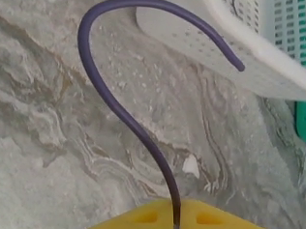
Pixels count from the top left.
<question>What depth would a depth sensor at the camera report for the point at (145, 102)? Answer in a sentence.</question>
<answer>It's about 30.6 centimeters away.</answer>
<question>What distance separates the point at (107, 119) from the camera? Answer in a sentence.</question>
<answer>The point at (107, 119) sits about 27.9 centimeters away.</answer>
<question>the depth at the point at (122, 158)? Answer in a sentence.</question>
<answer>The depth is 28.2 centimeters.</answer>
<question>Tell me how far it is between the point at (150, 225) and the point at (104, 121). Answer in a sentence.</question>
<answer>My estimate is 20.2 centimeters.</answer>
